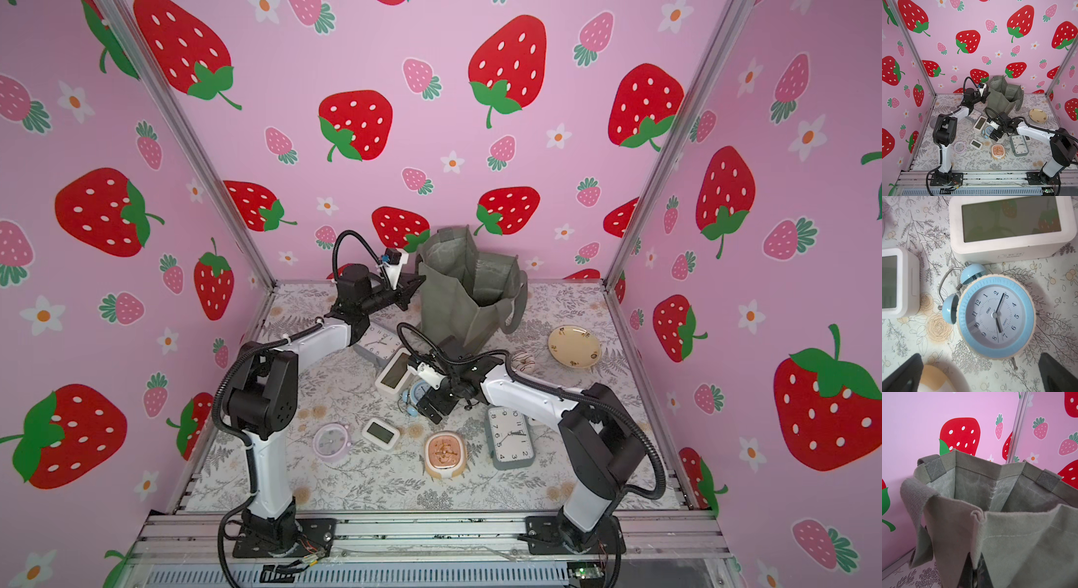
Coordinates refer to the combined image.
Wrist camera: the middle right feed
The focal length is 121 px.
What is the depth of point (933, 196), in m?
0.198
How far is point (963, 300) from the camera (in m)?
0.126
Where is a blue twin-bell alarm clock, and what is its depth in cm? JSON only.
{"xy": [996, 315], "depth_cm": 12.8}
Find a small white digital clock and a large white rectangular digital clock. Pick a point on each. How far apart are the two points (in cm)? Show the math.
Small white digital clock: pixel (894, 284), depth ≈ 15.7 cm
Large white rectangular digital clock: pixel (1012, 222), depth ≈ 13.8 cm
Gap across the image ≈ 16.1 cm
Depth gap = 15.7 - 13.8 = 1.9 cm
Distance = √(gap across the image² + depth gap²) = √(16.1² + 1.9²) = 16.2 cm
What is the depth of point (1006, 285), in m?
0.124
